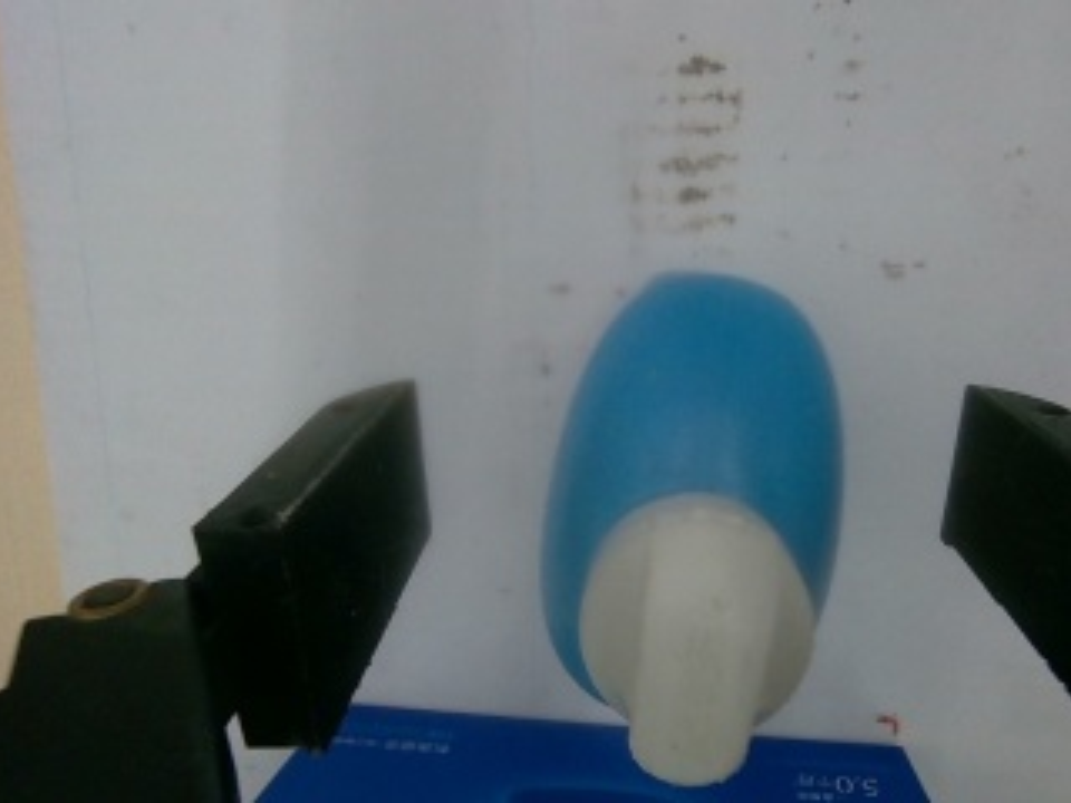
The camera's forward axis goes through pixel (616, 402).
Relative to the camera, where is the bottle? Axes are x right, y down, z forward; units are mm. (13, 11, 114)
